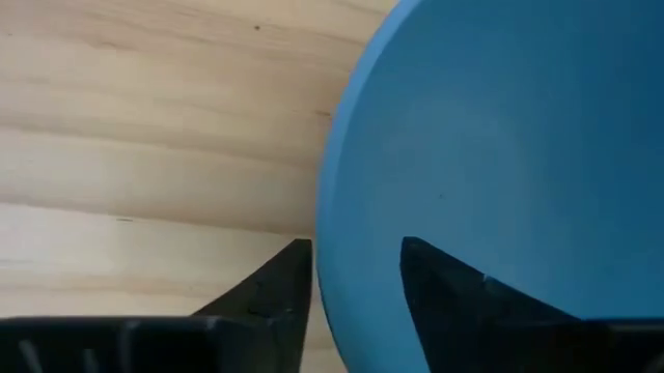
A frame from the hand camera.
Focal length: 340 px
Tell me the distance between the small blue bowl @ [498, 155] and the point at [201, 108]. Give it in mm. 137 millimetres
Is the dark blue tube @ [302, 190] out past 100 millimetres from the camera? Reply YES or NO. not in this picture
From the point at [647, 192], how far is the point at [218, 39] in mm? 200 millimetres
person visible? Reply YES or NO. NO
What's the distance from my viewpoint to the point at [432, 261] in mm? 85 millimetres
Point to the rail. no rail in view
